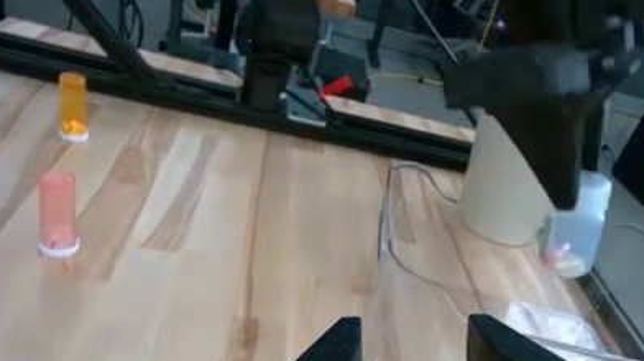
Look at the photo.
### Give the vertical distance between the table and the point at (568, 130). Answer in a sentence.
Its height is 21.0 cm.

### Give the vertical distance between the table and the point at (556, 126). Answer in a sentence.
It's 20.9 cm up.

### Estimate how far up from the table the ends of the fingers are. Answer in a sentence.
The tips are 21.0 cm up.

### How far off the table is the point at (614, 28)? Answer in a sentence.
It's 25.9 cm up.

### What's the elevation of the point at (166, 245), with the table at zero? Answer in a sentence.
It's 0.0 cm up.

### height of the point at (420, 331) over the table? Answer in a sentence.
It's 5.6 cm up.

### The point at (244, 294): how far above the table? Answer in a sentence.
Its height is 0.0 cm.

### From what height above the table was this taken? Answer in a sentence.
The camera is at 28.0 cm.

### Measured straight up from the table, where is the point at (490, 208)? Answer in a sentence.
It's 3.6 cm up.

